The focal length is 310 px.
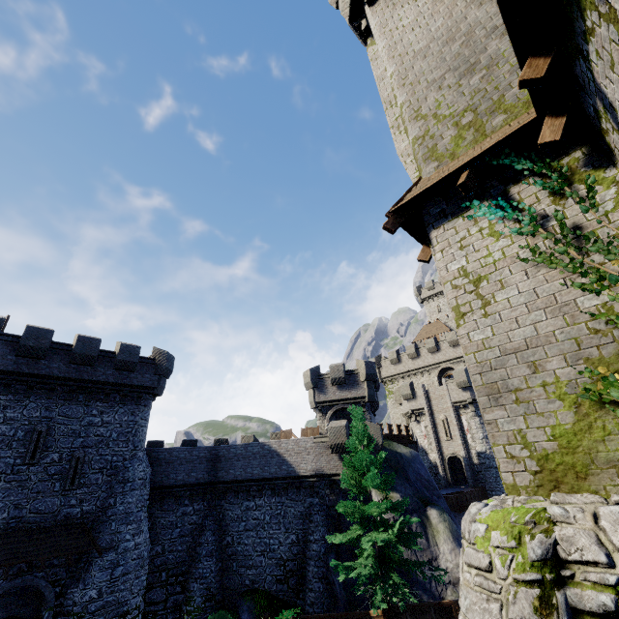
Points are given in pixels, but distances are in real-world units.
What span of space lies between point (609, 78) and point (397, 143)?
22.3ft

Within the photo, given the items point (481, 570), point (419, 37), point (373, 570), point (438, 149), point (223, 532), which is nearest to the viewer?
point (481, 570)

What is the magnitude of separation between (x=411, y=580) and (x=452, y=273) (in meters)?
19.9

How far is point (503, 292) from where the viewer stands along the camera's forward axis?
539 centimetres

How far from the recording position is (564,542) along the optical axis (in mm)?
3660

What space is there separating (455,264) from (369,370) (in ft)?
76.9

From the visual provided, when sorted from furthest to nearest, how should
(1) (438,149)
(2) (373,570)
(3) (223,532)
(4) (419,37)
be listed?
(3) (223,532) → (2) (373,570) → (4) (419,37) → (1) (438,149)

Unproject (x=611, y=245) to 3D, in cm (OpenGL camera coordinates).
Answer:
(437, 93, -447)

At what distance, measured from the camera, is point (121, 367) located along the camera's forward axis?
69.9 ft

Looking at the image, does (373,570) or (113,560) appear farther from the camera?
(113,560)

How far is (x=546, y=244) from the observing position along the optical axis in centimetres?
512

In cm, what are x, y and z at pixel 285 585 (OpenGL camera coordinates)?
(-157, -1835, -2056)

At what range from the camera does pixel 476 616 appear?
3.77m

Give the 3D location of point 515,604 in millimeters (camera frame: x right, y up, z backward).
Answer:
(2355, -3358, -3529)

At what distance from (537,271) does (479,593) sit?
4647 millimetres

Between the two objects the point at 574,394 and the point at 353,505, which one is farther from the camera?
the point at 353,505

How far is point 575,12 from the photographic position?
3.60 metres

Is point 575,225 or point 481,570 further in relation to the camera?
point 575,225

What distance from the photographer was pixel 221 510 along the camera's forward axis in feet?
77.5

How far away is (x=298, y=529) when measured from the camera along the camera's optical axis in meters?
21.7

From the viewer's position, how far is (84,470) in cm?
1858

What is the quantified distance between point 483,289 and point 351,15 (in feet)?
42.9

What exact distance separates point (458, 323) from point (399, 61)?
8.35 m
